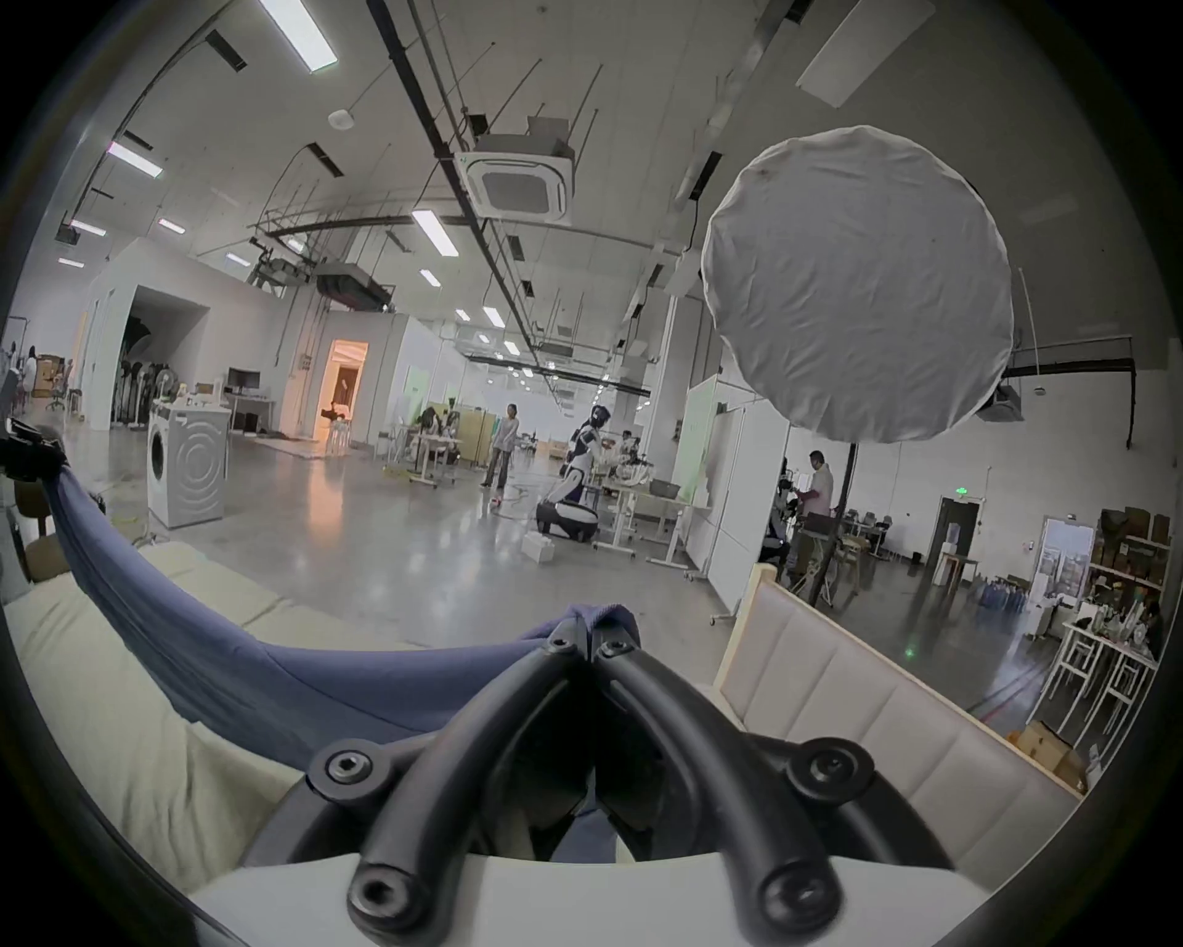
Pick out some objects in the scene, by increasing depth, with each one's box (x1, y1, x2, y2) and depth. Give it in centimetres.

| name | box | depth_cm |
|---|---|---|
| computer monitor | [802, 512, 834, 535] | 310.6 |
| white humanoid robot | [535, 405, 611, 541] | 380.7 |
| ceiling air conditioner | [314, 262, 391, 311] | 475.5 |
| white stool | [326, 419, 351, 456] | 531.0 |

